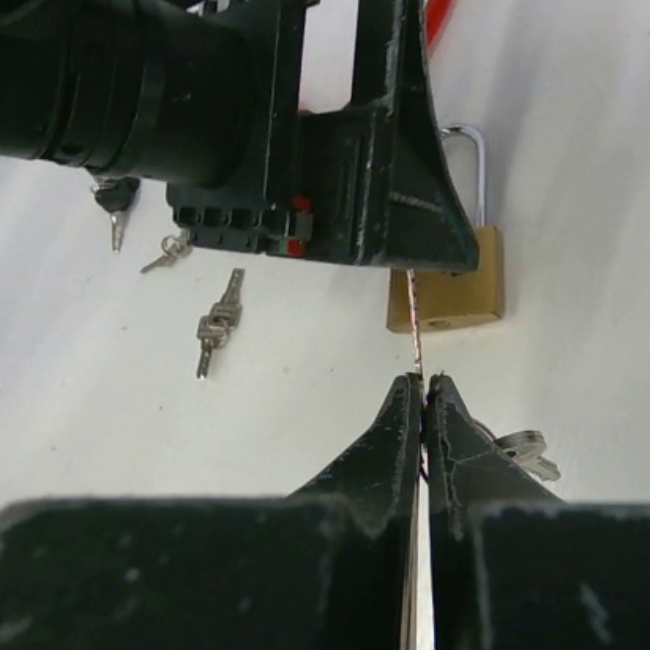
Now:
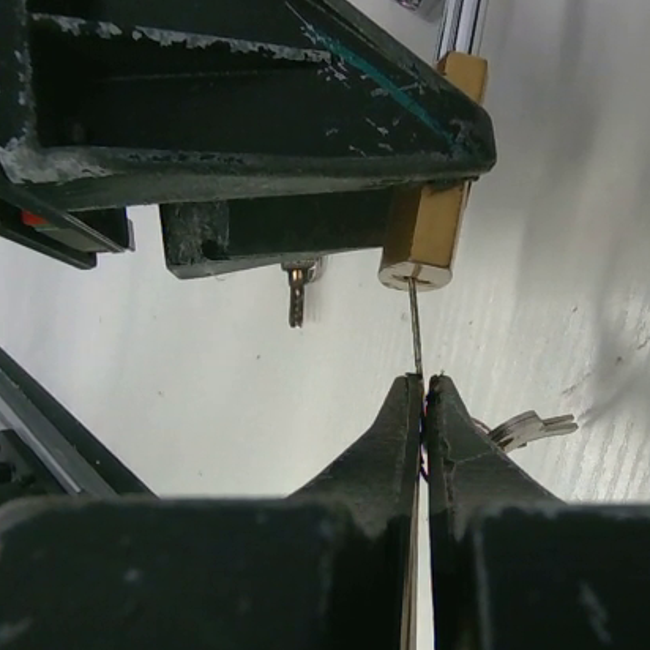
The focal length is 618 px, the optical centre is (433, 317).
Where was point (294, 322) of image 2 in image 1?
[200, 374]
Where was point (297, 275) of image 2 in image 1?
[208, 341]
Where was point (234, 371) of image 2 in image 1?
[135, 421]
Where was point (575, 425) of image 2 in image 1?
hidden
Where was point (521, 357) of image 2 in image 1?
[362, 389]
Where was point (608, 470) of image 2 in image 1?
hidden
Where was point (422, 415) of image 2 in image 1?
on the gripper
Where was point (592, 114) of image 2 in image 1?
hidden
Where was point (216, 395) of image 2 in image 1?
[113, 442]
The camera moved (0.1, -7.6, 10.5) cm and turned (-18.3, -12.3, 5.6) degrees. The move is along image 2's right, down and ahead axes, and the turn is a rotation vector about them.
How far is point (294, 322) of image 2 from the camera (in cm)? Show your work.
In image 1: (200, 374)
Lens distortion: small
Corrected for the turn = (200, 374) rotated by (18.3, 12.3, -5.6) degrees = (337, 191)
Shift in y = 191 − 322 = -131 px
Pixels from centre = 191 − 317 = -126 px
Depth = (focal length × move down − pixels from centre × move ahead) ÷ shift = (618 × (-7.6) − (-126) × 10.5) ÷ (-131) = (-4696.8 − (-1323)) ÷ (-131) = -3373.8 ÷ (-131) = 25.8 cm
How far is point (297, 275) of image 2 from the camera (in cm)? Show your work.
In image 1: (208, 341)
Lens distortion: small
Corrected for the turn = (208, 341) rotated by (18.3, 12.3, -5.6) degrees = (339, 158)
Shift in y = 158 − 275 = -117 px
Pixels from centre = 158 − 317 = -159 px
Depth = (focal length × move down − pixels from centre × move ahead) ÷ shift = (618 × (-7.6) − (-159) × 10.5) ÷ (-117) = (-4696.8 − (-1669.5)) ÷ (-117) = -3027.3 ÷ (-117) = 25.9 cm
